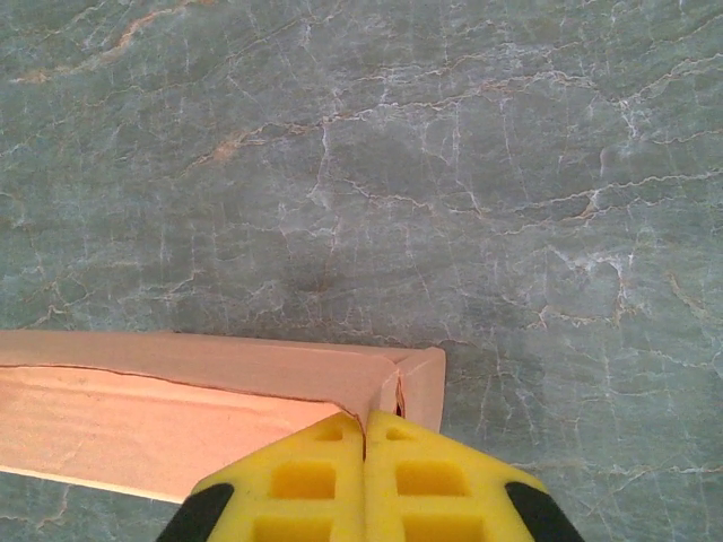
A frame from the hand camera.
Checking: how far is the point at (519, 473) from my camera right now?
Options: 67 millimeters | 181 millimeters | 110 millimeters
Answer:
67 millimeters
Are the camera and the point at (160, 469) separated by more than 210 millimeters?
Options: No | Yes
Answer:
No
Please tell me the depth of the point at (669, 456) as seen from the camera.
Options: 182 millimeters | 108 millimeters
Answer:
182 millimeters
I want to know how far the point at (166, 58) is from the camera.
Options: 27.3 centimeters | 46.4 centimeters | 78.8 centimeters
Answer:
27.3 centimeters
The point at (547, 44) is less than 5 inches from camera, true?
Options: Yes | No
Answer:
No
